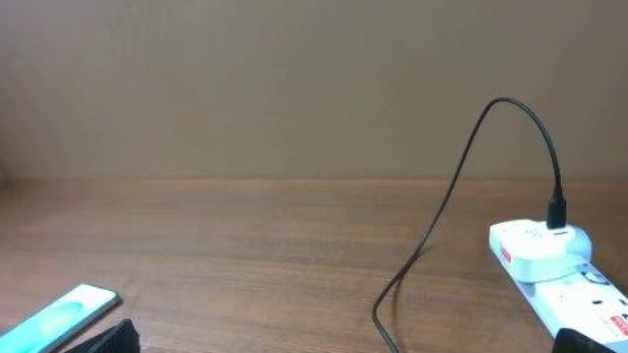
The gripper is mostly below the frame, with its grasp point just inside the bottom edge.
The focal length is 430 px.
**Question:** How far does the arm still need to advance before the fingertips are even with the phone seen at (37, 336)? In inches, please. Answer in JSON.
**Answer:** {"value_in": 9.2}

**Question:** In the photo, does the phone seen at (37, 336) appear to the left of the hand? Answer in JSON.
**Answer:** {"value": true}

